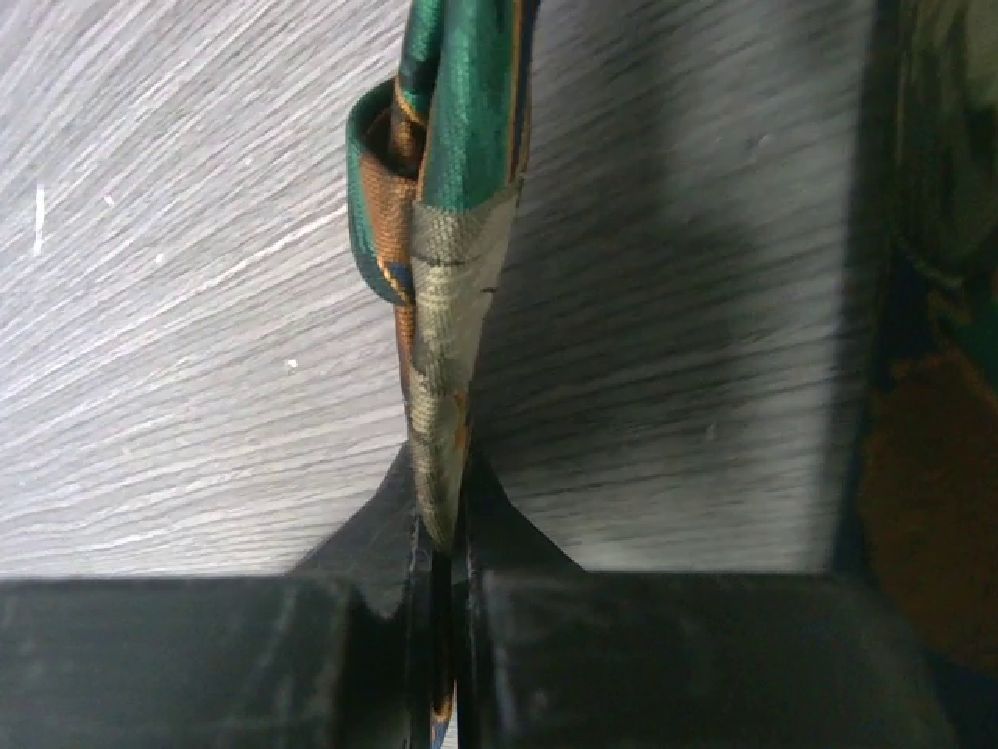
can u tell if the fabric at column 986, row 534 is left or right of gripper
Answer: The answer is right.
